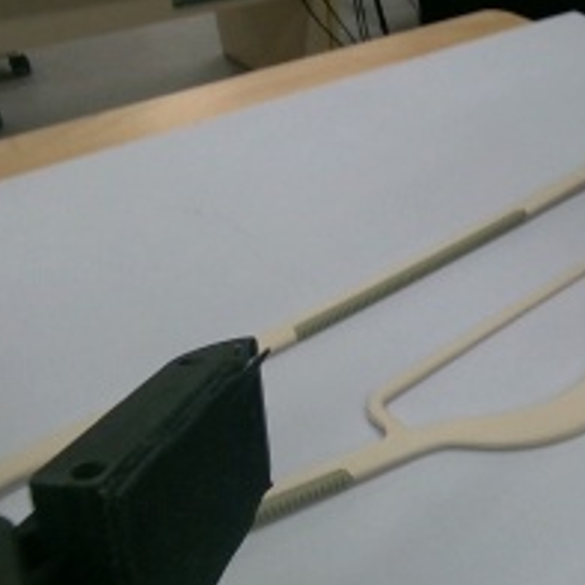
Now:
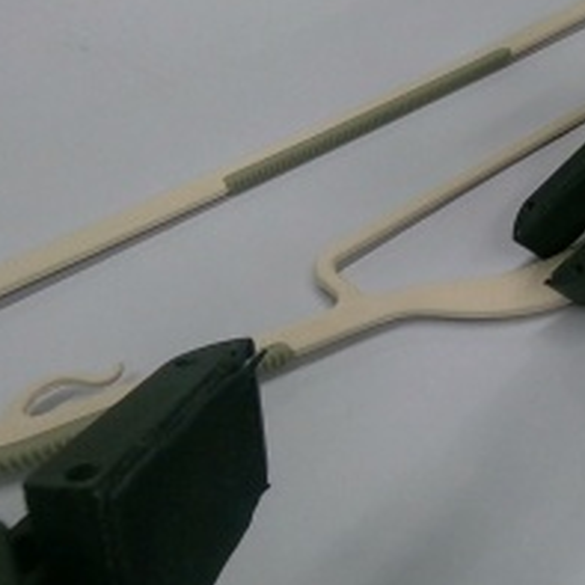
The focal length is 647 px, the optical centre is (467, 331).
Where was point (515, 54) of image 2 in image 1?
[529, 215]
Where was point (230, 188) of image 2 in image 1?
[298, 335]
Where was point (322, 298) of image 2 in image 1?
[373, 431]
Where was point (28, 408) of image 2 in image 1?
hidden
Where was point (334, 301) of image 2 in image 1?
[383, 433]
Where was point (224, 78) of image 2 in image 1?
[294, 240]
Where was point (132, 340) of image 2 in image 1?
hidden
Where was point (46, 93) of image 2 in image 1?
[155, 254]
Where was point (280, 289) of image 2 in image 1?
[340, 422]
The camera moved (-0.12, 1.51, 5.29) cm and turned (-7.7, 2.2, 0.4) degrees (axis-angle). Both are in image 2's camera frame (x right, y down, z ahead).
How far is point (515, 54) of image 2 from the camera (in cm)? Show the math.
In image 1: (529, 215)
Lens distortion: small
Corrected for the turn = (529, 215) rotated by (7.7, -2.2, -0.4) degrees = (505, 123)
Parallax in y = 123 - 54 = 69 px
Pixels from centre = 123 - 331 = -208 px
Depth = (focal length * move down - pixels from centre * move ahead) / parallax = (647 * 1.51 - (-208) * 5.29) / 69 = (976.97 - (-1100.32)) / 69 = 2077.29 / 69 = 30.1 cm
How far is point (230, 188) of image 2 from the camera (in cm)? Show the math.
In image 1: (298, 335)
Lens distortion: small
Corrected for the turn = (298, 335) rotated by (7.7, -2.2, -0.4) degrees = (269, 248)
Parallax in y = 248 - 188 = 60 px
Pixels from centre = 248 - 331 = -83 px
Depth = (focal length * move down - pixels from centre * move ahead) / parallax = (647 * 1.51 - (-83) * 5.29) / 60 = (976.97 - (-439.07)) / 60 = 1416.04 / 60 = 23.6 cm
